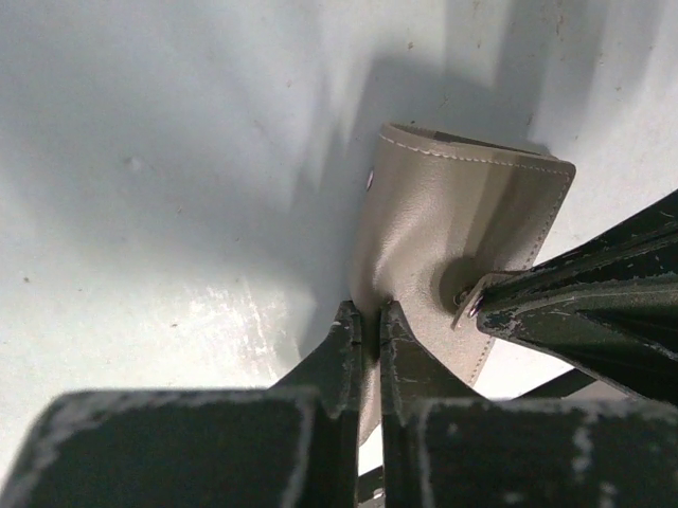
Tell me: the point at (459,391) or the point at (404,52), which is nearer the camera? the point at (459,391)
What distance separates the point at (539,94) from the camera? 14.1 cm
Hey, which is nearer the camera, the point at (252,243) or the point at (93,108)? the point at (93,108)
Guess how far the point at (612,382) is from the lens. 13.6 cm
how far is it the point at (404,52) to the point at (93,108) 7.3 cm
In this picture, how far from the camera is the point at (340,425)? 4.3 cm
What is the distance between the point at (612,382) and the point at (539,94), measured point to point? 9.5 cm
